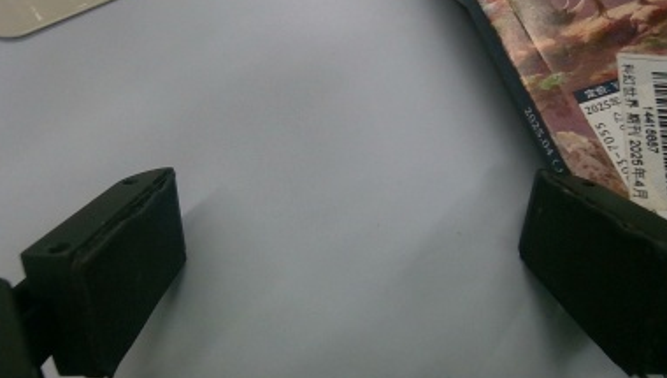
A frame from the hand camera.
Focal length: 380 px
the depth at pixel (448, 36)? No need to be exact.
Around 0.13m
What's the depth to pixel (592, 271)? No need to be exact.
Around 0.07m
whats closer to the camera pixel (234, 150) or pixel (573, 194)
Pixel (573, 194)
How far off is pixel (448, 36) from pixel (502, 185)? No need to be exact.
Around 0.06m
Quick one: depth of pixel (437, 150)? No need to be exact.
Around 0.11m
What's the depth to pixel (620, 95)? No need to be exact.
Around 0.11m
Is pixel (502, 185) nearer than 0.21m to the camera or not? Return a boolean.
True
